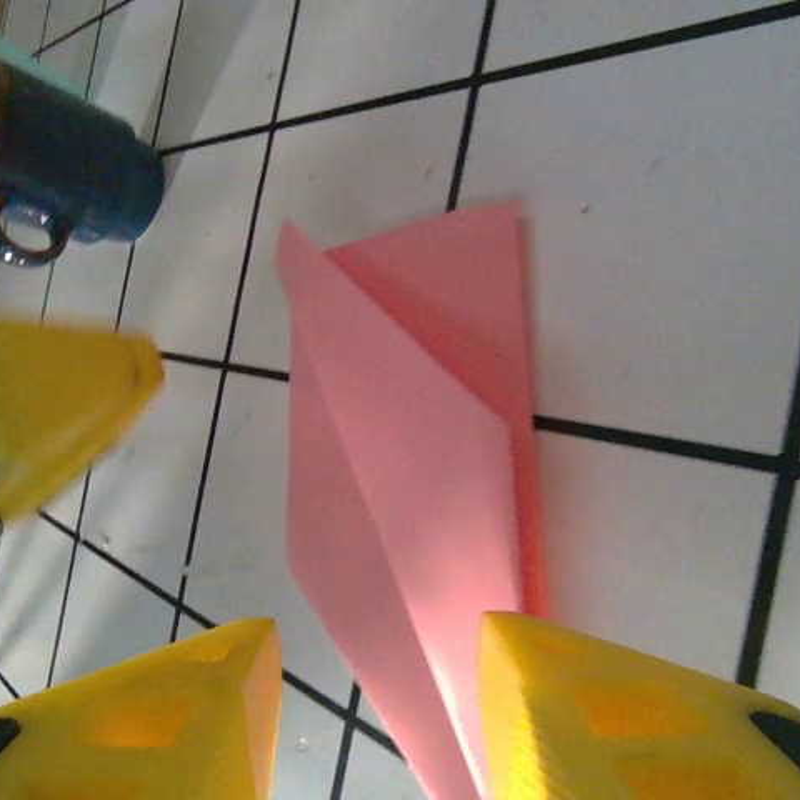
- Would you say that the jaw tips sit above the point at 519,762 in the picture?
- yes
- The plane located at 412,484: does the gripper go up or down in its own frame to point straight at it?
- down
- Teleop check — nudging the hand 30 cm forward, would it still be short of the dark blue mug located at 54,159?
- no
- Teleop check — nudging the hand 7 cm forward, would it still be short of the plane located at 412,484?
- yes
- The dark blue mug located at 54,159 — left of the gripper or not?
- yes
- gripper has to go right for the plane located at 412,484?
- yes
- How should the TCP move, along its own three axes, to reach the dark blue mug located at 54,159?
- left by 13.4 cm, up by 4.3 cm, forward by 22.8 cm
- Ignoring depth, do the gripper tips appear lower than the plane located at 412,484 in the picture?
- yes
